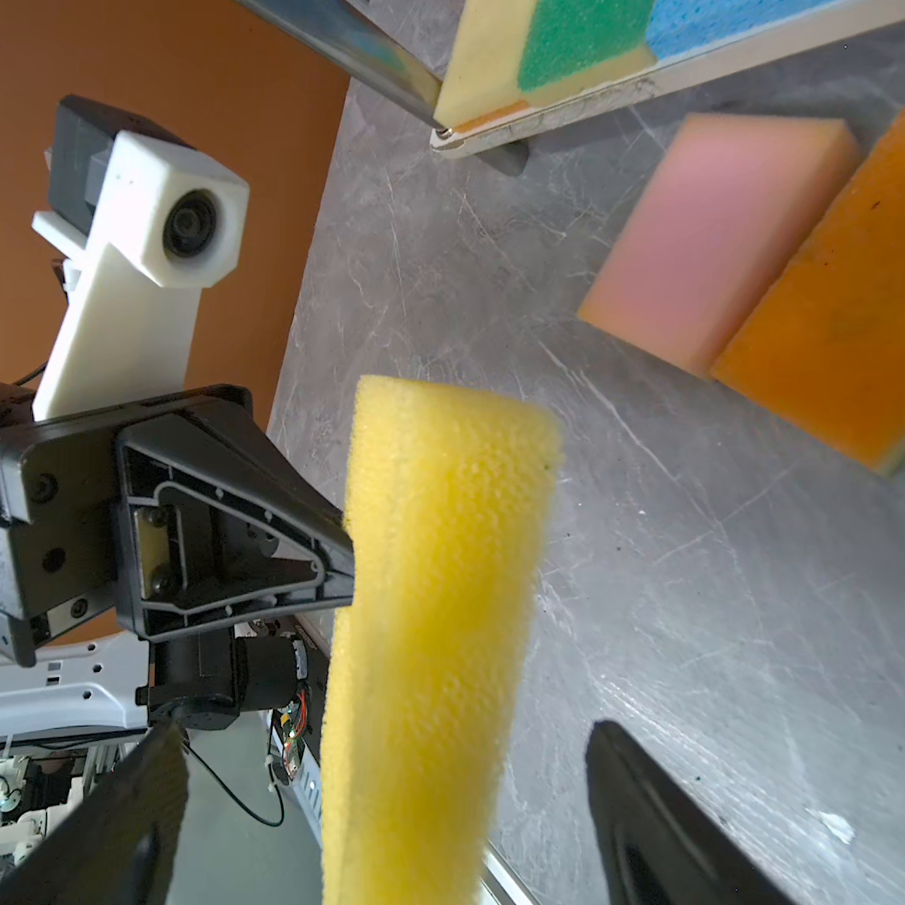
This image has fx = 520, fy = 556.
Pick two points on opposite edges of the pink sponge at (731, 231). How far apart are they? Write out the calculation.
Real size ≈ 7.4 cm
Edge pixels: (649, 183), (785, 263)
Size in the image = √((785 − 649)² + (263 − 183)²) = 158 px
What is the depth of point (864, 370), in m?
0.19
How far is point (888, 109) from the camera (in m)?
0.21
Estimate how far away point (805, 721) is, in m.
0.20
